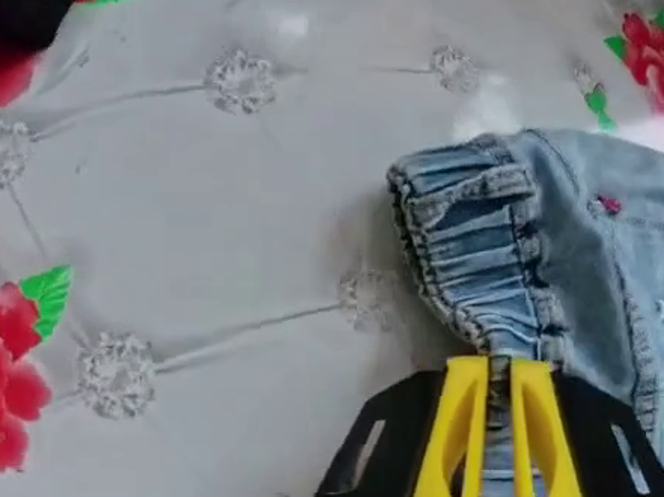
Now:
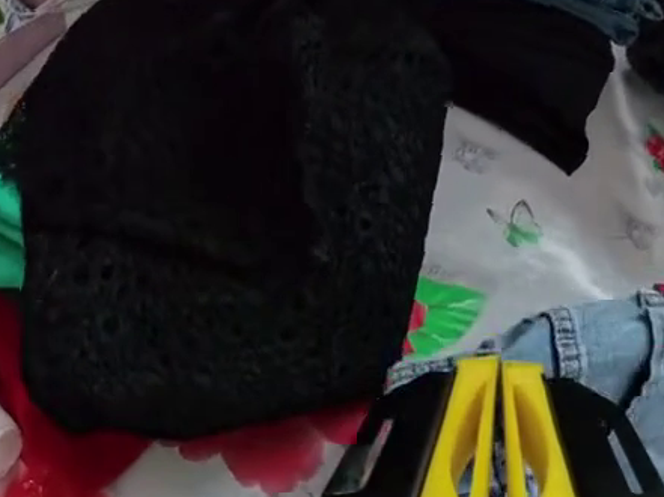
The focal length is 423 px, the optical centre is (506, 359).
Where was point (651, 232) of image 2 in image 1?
out of view
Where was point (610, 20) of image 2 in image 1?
out of view
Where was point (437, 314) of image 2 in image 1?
out of view
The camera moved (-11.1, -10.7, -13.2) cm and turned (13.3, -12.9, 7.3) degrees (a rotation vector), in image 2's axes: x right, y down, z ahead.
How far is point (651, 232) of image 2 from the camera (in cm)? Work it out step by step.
Same point in image 1: out of view, so can't triangulate
Estimated depth ≈ 43.3 cm
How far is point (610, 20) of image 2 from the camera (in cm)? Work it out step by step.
Same point in image 1: out of view, so can't triangulate
Estimated depth ≈ 35.2 cm
